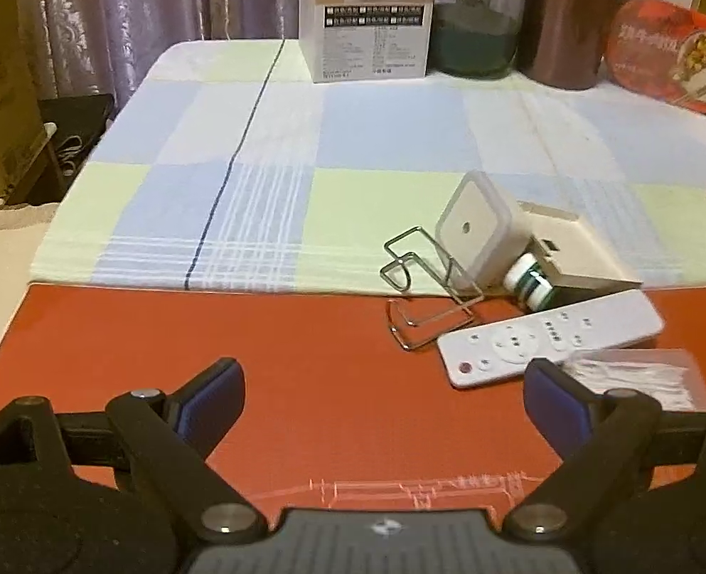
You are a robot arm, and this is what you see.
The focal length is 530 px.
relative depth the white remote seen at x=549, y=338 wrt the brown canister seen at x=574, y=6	-20.7 cm
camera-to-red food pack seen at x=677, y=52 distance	53.4 cm
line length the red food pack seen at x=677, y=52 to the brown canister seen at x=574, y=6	16.1 cm
